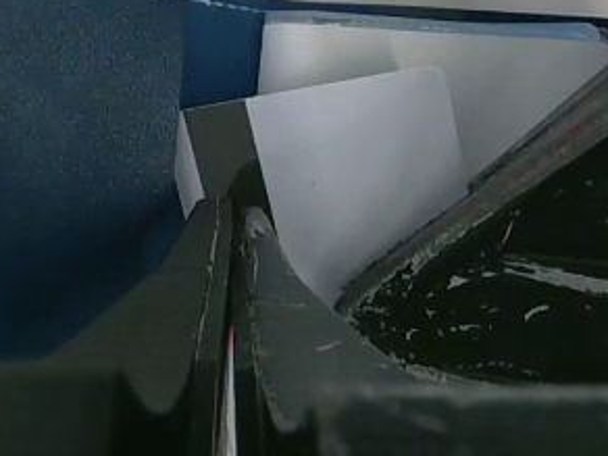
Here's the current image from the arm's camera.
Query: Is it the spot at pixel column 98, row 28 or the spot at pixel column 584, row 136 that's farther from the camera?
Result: The spot at pixel column 98, row 28 is farther.
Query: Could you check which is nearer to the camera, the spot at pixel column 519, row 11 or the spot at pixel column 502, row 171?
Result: The spot at pixel column 502, row 171 is nearer the lens.
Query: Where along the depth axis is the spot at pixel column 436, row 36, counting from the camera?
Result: Maybe 154mm.
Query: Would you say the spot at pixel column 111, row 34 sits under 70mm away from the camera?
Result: no
